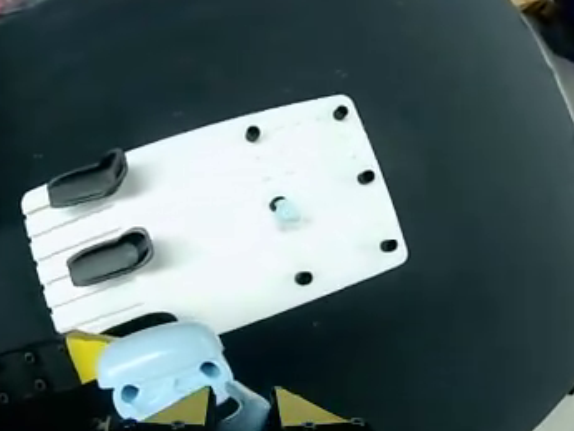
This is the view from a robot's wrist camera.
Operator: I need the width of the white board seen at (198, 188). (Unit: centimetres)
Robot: 16.0cm, roughly.
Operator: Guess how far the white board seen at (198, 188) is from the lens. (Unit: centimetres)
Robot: The white board seen at (198, 188) sits about 26.6cm away.
